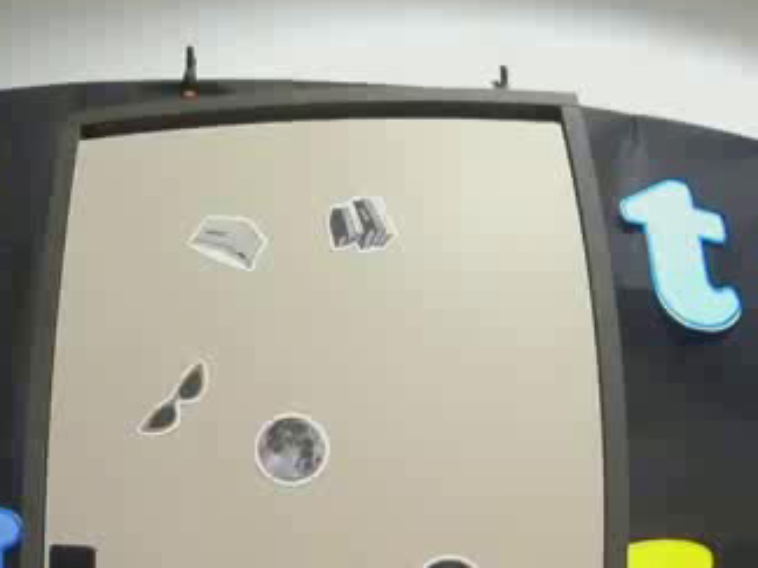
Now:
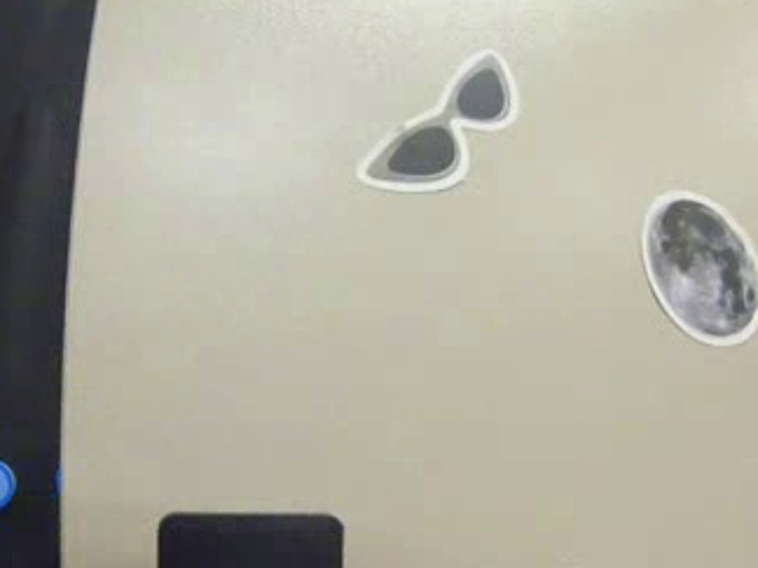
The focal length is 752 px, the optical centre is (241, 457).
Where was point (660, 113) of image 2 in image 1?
[285, 364]
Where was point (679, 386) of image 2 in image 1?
[261, 505]
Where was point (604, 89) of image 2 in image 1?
[254, 356]
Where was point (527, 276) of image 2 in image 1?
[191, 459]
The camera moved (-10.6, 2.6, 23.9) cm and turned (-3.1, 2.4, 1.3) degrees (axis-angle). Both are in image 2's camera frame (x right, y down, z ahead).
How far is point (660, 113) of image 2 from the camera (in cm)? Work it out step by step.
Same point in image 1: (285, 364)
Lens distortion: too large to triangulate
Estimated depth ≈ 15.8 cm
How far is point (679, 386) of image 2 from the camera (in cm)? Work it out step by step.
Same point in image 1: (261, 505)
Lens distortion: too large to triangulate
Estimated depth ≈ 15.2 cm
